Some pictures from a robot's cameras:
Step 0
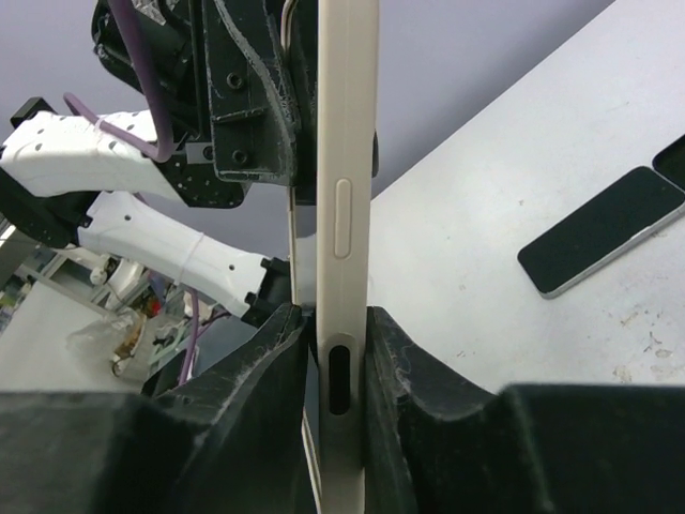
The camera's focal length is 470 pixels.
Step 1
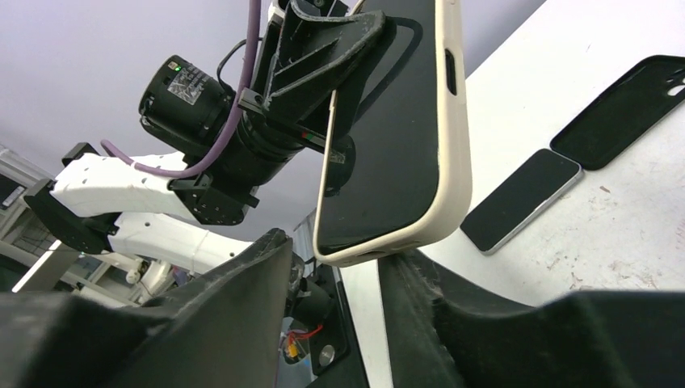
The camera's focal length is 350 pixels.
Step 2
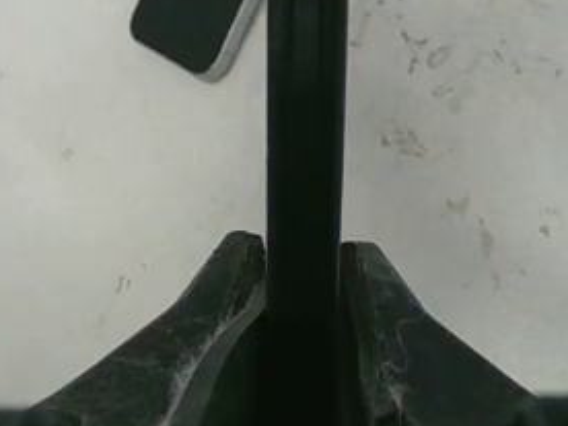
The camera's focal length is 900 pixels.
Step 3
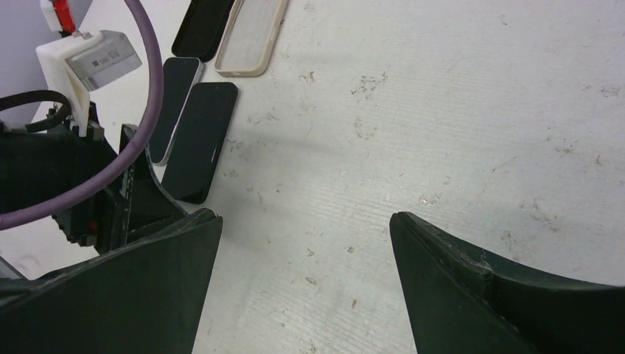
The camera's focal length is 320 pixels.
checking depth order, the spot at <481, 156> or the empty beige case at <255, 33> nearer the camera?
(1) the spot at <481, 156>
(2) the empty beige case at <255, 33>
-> (1) the spot at <481, 156>
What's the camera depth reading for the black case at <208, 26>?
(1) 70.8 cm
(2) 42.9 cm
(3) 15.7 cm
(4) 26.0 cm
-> (2) 42.9 cm
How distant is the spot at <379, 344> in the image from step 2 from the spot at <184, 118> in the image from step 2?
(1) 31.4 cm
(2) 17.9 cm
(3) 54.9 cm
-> (1) 31.4 cm
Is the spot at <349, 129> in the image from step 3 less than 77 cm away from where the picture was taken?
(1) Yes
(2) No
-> (1) Yes
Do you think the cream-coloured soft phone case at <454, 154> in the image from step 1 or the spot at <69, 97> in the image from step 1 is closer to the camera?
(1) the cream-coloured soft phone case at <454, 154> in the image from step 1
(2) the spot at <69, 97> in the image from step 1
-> (1) the cream-coloured soft phone case at <454, 154> in the image from step 1
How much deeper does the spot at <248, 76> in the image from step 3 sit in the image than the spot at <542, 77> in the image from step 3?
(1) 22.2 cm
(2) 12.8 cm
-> (2) 12.8 cm
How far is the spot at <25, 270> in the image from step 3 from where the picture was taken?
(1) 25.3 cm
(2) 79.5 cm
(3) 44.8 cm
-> (3) 44.8 cm
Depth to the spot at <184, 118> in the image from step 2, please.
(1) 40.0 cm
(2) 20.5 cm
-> (1) 40.0 cm
